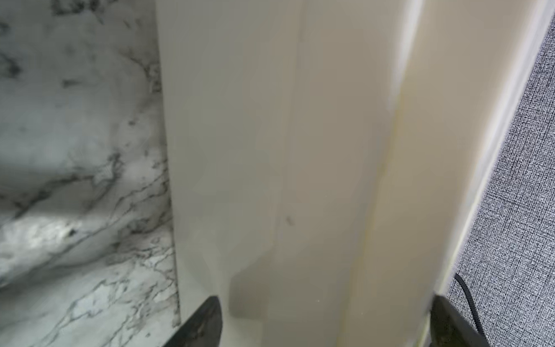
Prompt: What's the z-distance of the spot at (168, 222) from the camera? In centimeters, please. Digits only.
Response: 11.5

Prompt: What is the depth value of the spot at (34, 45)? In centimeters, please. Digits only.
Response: 7.1

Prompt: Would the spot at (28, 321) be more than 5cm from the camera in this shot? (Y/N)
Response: Y

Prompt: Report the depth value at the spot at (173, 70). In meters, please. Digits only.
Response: 0.089

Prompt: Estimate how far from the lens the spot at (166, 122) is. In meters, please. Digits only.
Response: 0.098

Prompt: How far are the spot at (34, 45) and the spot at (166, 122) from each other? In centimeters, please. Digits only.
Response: 3.5

